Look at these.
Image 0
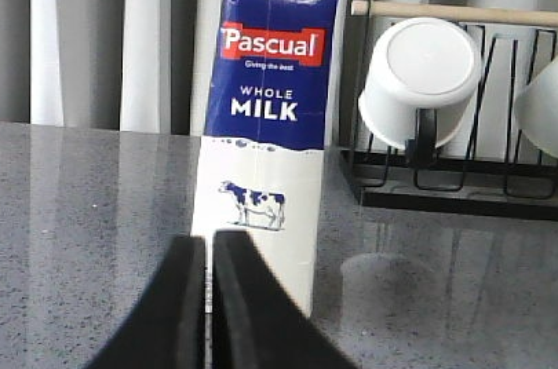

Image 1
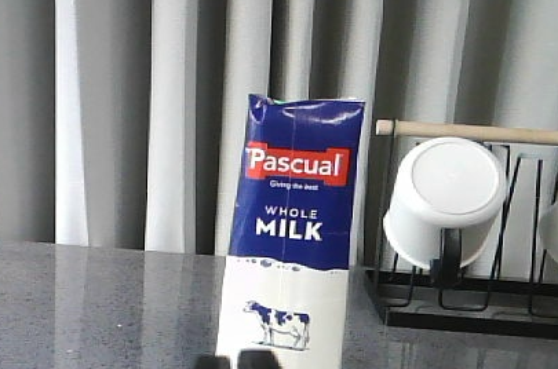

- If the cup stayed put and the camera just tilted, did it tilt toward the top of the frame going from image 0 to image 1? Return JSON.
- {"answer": "yes"}
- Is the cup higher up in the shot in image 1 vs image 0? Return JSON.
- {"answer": "no"}
